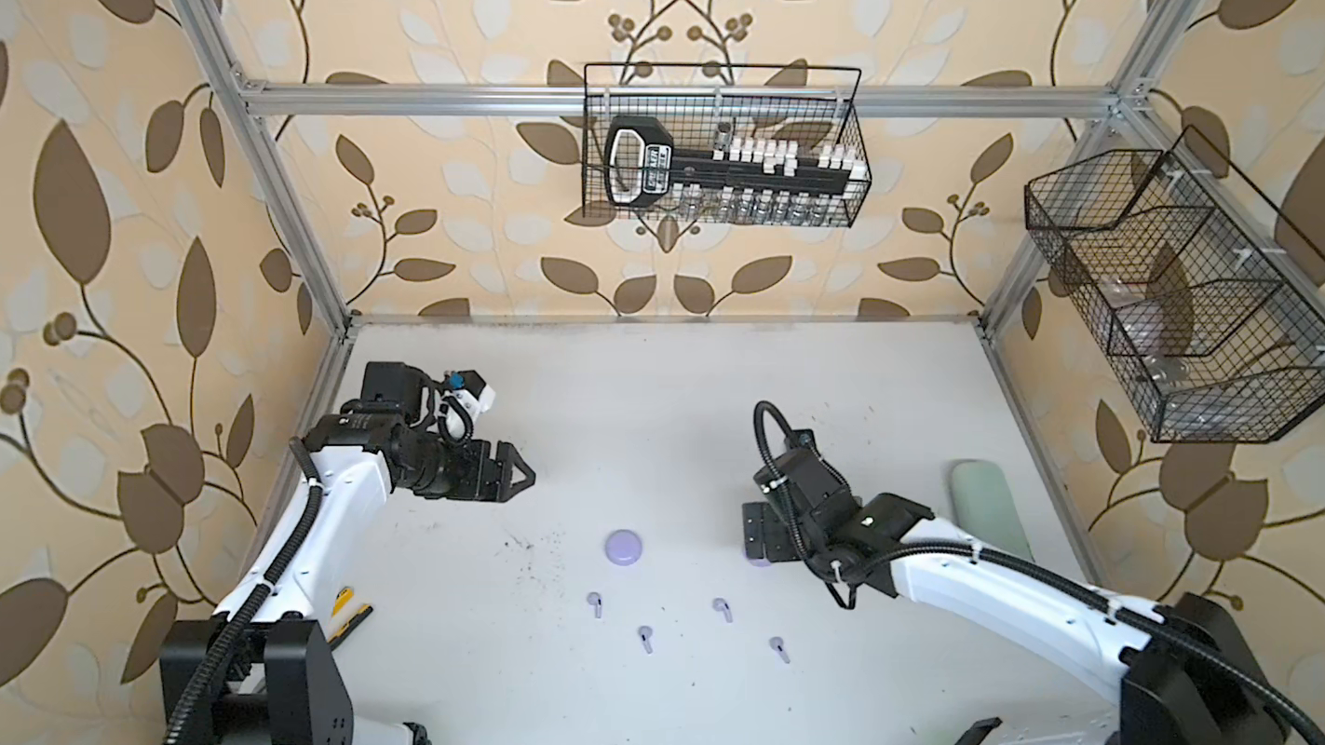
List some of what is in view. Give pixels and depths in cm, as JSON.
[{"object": "purple round charging case", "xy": [623, 547], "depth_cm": 94.1}, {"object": "black socket holder rail", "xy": [645, 165], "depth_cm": 85.0}]
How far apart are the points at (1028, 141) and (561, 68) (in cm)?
67.5
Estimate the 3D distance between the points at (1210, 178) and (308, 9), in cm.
110.5
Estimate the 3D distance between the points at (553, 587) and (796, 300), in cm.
66.3
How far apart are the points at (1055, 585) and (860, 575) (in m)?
0.14
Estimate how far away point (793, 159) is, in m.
0.83
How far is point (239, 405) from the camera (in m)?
0.98
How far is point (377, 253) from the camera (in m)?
1.16
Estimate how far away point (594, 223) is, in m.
1.11
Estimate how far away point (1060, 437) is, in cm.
109.4
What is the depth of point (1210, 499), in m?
0.81
